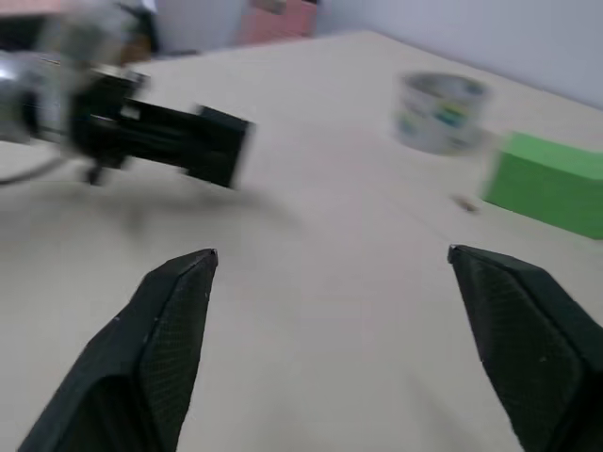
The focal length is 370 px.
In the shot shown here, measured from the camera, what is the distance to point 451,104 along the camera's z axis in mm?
385

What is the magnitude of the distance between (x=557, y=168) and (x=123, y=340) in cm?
34.0

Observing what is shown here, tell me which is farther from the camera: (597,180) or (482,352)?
(597,180)

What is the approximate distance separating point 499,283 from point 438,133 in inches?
14.02

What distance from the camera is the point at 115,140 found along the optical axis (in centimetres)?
25.7

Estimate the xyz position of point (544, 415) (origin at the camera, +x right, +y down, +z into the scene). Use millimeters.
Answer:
(44, 34, 65)

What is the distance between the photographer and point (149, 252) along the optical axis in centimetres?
26.1

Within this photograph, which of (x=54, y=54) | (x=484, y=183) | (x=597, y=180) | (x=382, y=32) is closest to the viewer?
(x=54, y=54)

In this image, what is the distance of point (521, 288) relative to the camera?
72 mm

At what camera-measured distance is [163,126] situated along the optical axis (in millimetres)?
262

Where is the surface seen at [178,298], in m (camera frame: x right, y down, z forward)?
(-0.023, 0.014, 0.073)

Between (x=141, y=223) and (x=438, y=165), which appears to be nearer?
(x=141, y=223)

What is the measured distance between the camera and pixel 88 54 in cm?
23.4

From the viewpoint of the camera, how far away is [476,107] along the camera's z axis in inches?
15.54

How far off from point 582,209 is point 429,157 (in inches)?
5.62

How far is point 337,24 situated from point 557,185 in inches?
29.38

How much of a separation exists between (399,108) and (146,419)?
40.0cm

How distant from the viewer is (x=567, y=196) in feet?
0.98

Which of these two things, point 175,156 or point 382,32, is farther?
point 382,32

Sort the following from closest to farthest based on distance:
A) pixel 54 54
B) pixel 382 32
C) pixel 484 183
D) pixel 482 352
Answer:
1. pixel 482 352
2. pixel 54 54
3. pixel 484 183
4. pixel 382 32

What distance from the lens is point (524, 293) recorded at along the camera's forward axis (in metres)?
0.07

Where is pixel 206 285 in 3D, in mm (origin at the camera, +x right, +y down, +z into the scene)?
(-23, 15, 94)

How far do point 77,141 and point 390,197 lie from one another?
0.25 m
